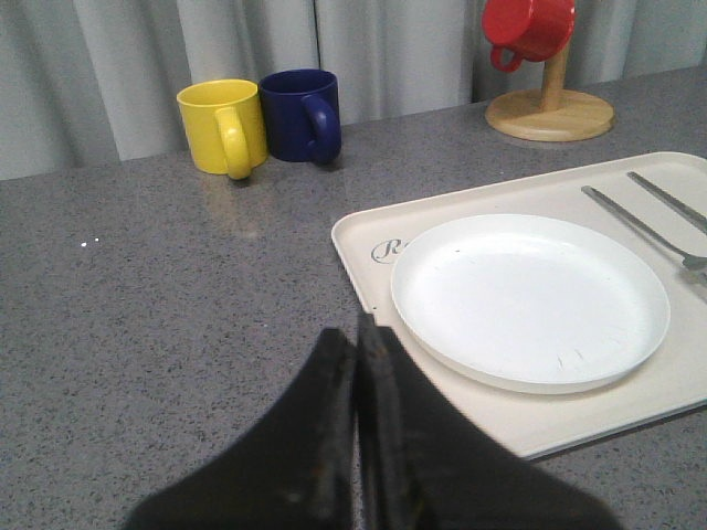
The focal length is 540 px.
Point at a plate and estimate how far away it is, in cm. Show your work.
Location: (534, 304)
Edge pixels: (391, 290), (668, 317)
Apparent span = √((668 - 391)² + (317 - 290)²) = 278 px
Physical span ≈ 18.3 cm
Distance = focal length · physical span / apparent span = 540 · 18.3 / 278 = 35.5 cm
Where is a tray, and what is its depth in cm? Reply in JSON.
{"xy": [534, 424], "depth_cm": 31.1}
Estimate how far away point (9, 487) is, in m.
0.300
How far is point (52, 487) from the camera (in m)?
0.299
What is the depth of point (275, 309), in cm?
40.8
